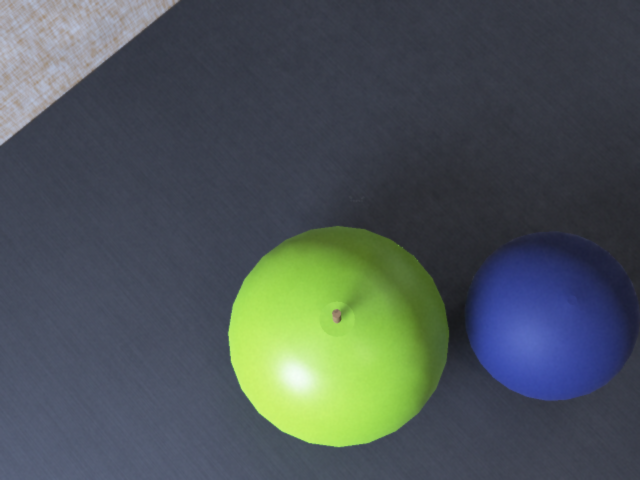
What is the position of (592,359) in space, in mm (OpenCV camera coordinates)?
(84, 37, 249)

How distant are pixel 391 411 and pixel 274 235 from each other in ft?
0.315

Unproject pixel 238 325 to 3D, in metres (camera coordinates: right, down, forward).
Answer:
(-0.025, 0.027, 0.254)

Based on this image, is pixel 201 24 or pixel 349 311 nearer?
pixel 349 311

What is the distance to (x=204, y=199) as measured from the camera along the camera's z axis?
0.319 meters

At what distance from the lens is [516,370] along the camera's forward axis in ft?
0.843

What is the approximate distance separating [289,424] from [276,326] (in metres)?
0.032

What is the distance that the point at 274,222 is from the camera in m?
0.316

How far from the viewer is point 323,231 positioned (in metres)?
0.261

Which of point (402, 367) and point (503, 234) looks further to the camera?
point (503, 234)

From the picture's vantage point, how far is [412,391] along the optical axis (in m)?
0.245

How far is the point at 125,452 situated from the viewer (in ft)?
0.970

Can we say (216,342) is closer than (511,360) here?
No

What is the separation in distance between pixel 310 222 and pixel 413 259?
0.214 ft

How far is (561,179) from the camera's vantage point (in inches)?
12.44

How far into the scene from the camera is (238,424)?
29.7 cm

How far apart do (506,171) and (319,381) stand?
128 mm
